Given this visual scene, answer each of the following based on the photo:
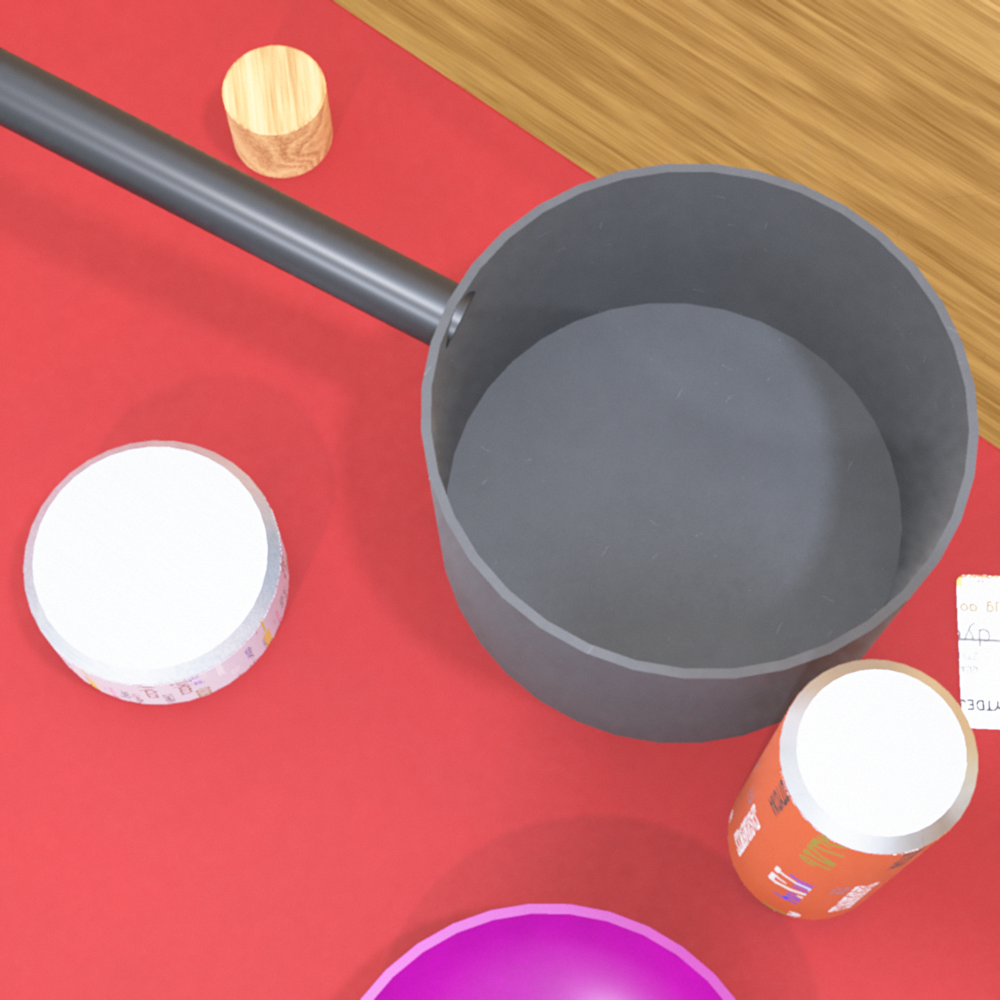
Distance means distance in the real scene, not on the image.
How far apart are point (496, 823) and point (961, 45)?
40.1cm

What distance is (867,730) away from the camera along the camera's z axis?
0.518 meters

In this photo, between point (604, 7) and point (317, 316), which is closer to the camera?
point (317, 316)

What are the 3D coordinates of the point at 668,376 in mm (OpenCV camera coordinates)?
(60, -44, 694)

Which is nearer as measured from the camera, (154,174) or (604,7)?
(154,174)

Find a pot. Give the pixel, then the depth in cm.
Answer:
(634, 416), 68.9 cm

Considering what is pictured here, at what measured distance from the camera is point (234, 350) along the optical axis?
2.302 feet

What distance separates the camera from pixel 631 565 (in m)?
0.670

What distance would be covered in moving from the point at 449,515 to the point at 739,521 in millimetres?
137

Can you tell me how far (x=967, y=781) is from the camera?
0.514m

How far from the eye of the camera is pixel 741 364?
69.6cm

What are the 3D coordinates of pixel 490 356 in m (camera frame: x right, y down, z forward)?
(-0.003, -0.050, 0.672)

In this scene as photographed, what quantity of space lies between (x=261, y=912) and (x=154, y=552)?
12.3 cm

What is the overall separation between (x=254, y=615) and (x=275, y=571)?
17 mm

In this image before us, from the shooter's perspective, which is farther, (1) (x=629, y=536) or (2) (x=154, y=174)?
(1) (x=629, y=536)

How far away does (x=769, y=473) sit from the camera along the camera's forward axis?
2.236 ft

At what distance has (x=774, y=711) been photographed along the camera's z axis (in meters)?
0.629

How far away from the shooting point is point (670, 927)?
63.2cm

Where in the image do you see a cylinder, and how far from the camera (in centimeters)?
(278, 111), 69.8 centimeters
